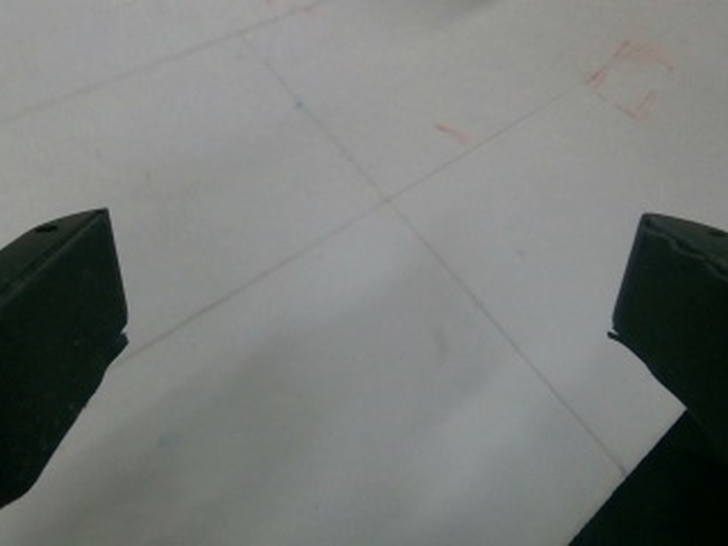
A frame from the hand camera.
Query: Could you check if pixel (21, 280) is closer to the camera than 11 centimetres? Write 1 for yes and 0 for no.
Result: 1
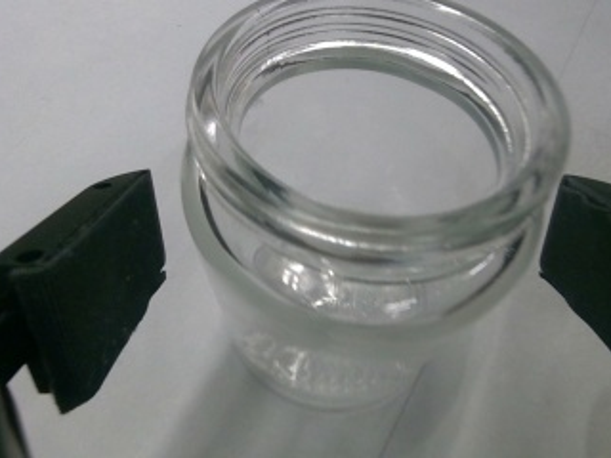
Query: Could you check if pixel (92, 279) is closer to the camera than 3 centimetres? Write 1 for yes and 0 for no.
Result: 0
